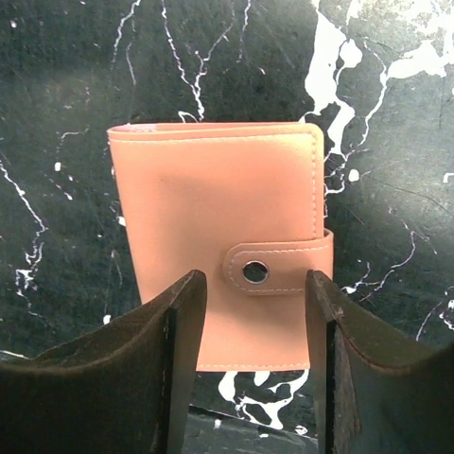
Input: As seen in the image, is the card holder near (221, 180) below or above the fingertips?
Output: above
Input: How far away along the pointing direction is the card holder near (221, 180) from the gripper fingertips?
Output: 2.3 cm
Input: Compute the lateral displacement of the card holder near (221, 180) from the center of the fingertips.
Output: left: 1.0 cm
